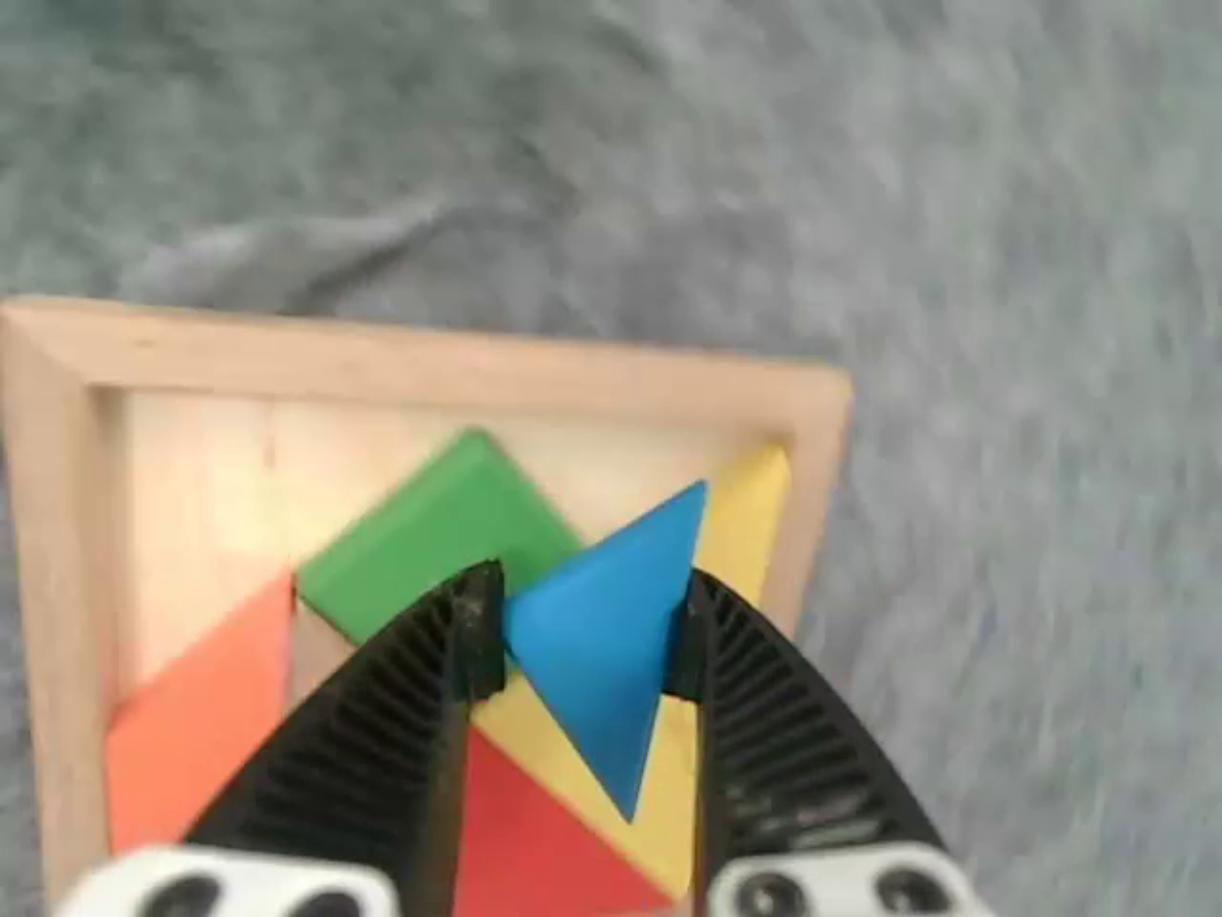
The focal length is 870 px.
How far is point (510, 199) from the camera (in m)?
0.133
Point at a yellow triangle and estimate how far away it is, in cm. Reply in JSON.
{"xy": [755, 507], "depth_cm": 15.9}
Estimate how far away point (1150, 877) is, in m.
0.274
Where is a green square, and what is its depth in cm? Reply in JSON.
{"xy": [430, 537], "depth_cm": 14.0}
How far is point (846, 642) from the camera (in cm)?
19.0
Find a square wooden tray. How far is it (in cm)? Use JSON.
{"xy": [48, 480], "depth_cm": 12.2}
